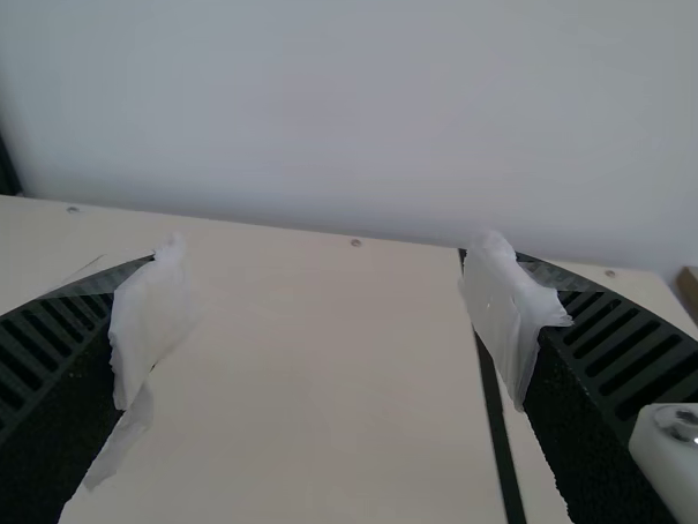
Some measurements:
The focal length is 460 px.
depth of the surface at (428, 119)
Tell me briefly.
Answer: 25.3 inches from the camera.
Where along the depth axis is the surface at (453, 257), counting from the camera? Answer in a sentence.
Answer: It's 27.0 inches away.
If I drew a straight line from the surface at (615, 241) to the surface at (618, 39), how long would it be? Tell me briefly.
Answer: Roughly 12.6 inches.
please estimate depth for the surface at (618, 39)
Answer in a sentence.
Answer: The depth is 22.1 inches.
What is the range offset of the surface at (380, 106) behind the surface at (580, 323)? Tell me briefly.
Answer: 21.8 inches more distance.
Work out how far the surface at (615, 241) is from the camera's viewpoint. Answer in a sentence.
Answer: I'd say 29.0 inches.
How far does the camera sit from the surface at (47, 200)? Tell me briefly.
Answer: 27.7 inches from the camera.
